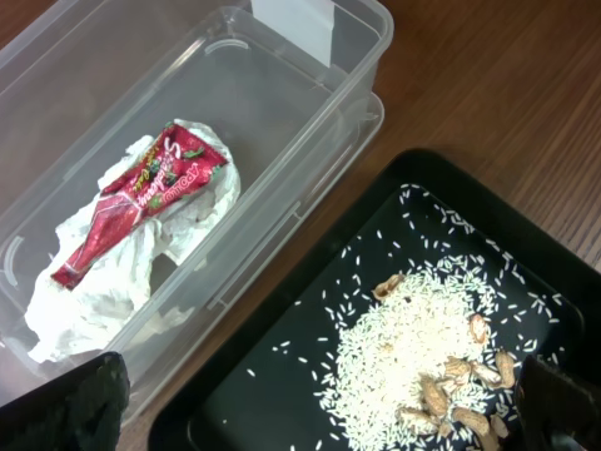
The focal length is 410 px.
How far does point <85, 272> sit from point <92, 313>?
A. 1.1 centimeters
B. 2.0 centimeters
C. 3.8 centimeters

C. 3.8 centimeters

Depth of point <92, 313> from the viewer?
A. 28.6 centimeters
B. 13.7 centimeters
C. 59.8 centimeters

A. 28.6 centimeters

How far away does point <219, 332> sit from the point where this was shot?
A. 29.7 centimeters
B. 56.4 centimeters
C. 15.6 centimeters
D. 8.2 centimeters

A. 29.7 centimeters

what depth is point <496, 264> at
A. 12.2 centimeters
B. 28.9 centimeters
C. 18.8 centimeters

B. 28.9 centimeters

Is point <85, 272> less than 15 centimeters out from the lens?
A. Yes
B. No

B. No

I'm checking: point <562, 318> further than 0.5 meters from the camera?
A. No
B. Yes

A. No

